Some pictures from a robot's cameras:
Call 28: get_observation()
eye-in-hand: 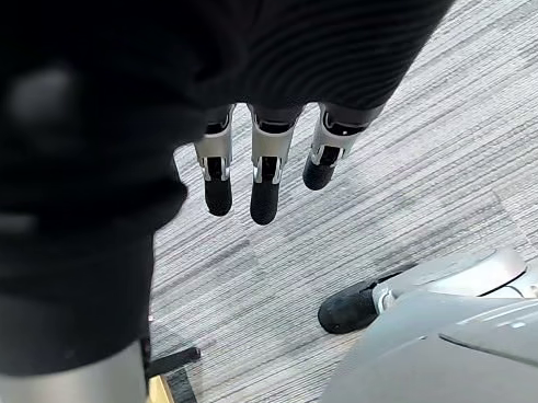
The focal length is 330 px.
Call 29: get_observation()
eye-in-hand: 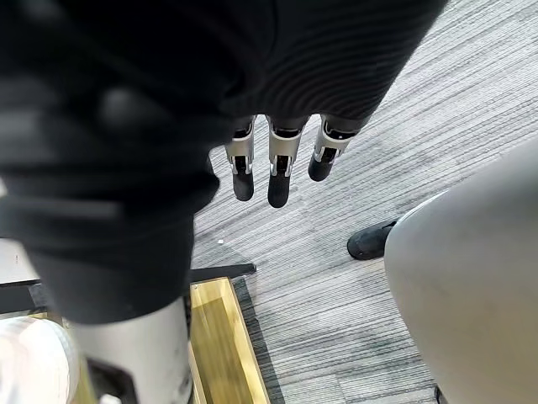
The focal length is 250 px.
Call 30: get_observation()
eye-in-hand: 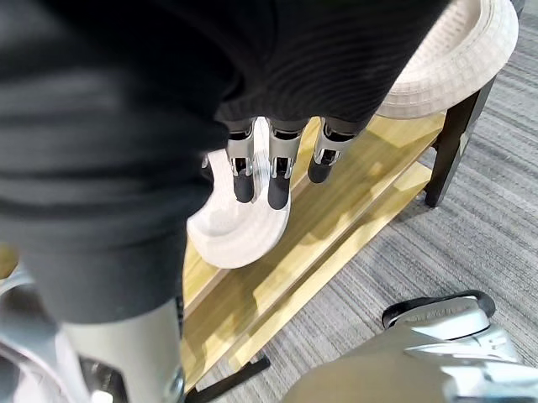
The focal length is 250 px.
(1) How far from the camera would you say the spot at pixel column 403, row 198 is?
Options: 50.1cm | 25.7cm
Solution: 50.1cm
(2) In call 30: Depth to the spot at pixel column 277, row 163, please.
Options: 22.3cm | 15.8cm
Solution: 15.8cm
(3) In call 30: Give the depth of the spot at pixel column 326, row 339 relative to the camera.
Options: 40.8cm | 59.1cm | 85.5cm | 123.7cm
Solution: 59.1cm
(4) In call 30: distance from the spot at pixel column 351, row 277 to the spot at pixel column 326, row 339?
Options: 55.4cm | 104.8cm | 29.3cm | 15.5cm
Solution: 15.5cm
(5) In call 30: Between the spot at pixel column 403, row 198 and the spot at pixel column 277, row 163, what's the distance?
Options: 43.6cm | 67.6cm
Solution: 43.6cm
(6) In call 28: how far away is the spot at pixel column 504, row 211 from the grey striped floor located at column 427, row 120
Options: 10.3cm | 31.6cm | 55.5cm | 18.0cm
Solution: 18.0cm
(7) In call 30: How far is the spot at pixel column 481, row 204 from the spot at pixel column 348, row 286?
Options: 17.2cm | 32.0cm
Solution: 32.0cm
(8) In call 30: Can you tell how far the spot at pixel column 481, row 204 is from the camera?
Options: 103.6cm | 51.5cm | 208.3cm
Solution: 51.5cm
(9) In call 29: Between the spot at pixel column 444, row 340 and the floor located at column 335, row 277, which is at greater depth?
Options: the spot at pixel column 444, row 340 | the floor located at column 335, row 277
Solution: the floor located at column 335, row 277
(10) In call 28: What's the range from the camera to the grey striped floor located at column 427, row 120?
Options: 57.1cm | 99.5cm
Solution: 57.1cm
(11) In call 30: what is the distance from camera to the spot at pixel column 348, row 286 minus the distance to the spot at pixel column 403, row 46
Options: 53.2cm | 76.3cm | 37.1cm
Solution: 53.2cm
